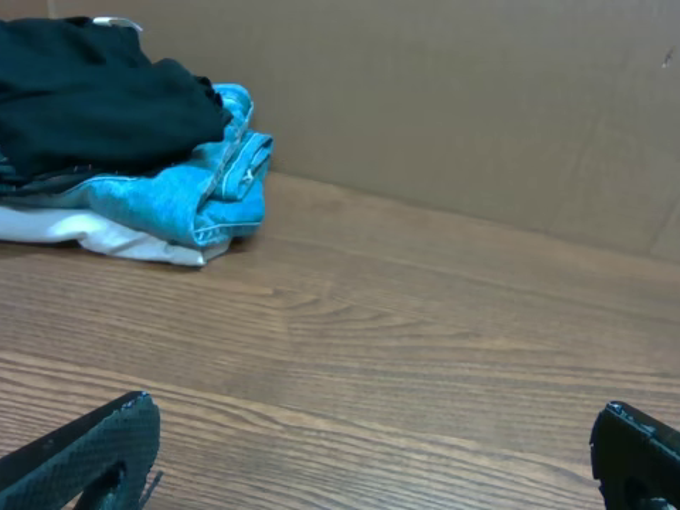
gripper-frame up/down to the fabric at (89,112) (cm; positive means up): 1.7
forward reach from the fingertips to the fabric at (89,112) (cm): 29.0
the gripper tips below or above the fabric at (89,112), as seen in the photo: below
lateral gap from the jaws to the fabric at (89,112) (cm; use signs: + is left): 22.2
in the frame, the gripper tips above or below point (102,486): above
